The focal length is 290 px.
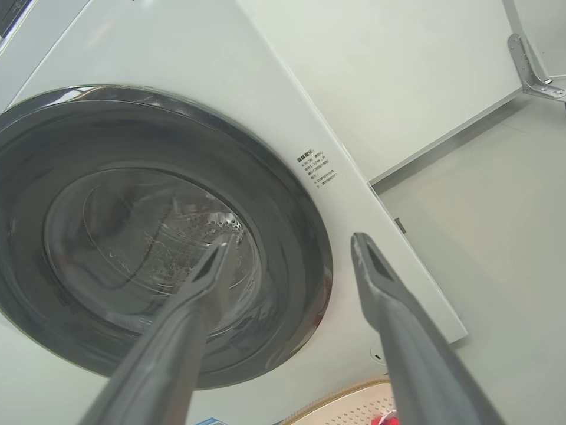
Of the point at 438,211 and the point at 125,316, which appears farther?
the point at 438,211

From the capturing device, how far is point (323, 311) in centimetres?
44.5

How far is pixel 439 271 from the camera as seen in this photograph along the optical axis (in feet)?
2.313

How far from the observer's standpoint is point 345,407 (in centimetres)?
46.7

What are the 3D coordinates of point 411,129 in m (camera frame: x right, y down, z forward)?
(0.450, -0.291, 1.002)

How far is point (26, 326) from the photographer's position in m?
0.461

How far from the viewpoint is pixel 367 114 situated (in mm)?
1004

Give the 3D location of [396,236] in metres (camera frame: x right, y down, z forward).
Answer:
(0.165, 0.035, 0.411)

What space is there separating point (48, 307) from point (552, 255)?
36.74 inches

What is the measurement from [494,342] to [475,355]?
0.143ft

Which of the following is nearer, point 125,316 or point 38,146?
point 38,146

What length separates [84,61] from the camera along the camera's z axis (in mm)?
333

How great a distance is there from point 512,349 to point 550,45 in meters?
1.275

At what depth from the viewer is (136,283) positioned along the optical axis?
0.506 meters

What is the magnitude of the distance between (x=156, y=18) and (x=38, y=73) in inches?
6.04

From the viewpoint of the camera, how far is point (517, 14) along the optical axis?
2.614ft

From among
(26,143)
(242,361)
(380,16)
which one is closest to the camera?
(26,143)

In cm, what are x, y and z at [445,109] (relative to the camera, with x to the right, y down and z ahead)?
(53.5, -34.1, 93.7)

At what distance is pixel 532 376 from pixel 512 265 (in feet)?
0.816

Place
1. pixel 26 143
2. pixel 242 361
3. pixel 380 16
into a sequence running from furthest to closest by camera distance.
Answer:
1. pixel 380 16
2. pixel 242 361
3. pixel 26 143

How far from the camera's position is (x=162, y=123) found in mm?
335

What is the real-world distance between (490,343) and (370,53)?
84.6 centimetres

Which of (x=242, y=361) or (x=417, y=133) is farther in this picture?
(x=417, y=133)
